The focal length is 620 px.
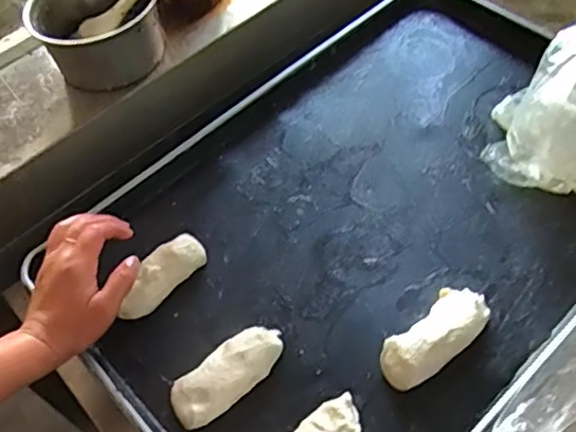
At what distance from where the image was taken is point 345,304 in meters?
0.57

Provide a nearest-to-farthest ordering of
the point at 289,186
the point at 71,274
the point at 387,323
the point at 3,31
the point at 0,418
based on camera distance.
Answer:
the point at 71,274, the point at 387,323, the point at 289,186, the point at 3,31, the point at 0,418

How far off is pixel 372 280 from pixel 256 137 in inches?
8.10

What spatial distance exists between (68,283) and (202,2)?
372 mm

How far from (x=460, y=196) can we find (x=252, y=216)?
0.681ft

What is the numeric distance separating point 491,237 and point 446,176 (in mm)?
82

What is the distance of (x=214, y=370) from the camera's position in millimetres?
507

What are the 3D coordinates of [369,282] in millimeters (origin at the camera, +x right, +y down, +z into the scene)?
(75, 61, 577)

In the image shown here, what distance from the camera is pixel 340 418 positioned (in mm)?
477

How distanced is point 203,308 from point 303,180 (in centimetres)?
17.1

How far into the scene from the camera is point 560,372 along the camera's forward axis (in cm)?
48.2

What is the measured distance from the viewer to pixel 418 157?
65.2cm

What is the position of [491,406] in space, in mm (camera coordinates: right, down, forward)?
(153, 143, 469)

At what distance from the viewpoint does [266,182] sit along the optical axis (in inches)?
25.52

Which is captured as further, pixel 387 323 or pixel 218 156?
pixel 218 156

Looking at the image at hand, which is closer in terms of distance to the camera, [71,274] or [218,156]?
[71,274]

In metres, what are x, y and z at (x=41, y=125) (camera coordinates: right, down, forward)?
(-0.248, -0.091, 0.630)

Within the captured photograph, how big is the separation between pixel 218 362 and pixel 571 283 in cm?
31.5

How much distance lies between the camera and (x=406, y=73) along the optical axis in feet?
2.37

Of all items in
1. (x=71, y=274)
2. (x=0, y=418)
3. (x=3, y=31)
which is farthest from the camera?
(x=0, y=418)

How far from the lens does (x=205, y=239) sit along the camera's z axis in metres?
0.61

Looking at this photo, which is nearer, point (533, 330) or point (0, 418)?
point (533, 330)

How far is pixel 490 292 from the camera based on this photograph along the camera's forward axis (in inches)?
21.84
